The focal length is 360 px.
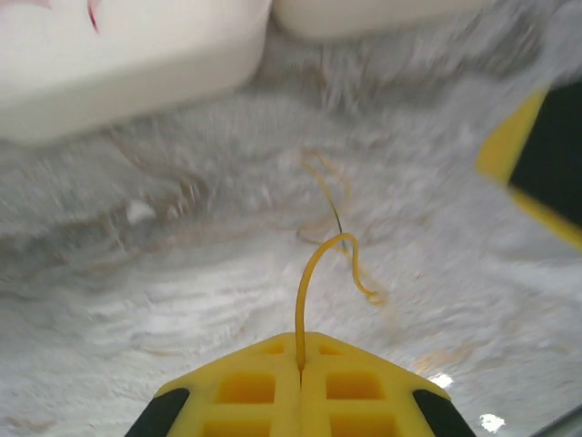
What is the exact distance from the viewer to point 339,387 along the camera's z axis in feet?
0.237

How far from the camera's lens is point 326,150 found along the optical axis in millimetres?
319

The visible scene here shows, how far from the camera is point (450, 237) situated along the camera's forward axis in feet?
1.021

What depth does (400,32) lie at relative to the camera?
1.165ft

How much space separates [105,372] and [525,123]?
0.299m

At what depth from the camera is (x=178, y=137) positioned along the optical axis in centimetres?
30.8

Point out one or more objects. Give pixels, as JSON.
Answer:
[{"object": "yellow cable", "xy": [308, 274]}, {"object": "darker strand", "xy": [337, 220]}]

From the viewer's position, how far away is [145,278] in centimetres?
28.0

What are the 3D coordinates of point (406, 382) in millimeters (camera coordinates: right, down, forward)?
(21, 30, 66)

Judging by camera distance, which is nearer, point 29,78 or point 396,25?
point 29,78

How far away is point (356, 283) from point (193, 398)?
244 millimetres

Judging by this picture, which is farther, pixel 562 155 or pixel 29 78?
pixel 29 78

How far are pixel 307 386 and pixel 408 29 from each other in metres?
0.383

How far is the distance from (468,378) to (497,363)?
0.029m

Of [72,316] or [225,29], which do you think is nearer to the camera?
[72,316]

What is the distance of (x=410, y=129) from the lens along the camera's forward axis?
1.088ft

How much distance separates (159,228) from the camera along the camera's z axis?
0.290m

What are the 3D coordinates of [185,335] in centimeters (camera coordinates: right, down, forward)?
(-8.4, 8.9, 27.3)
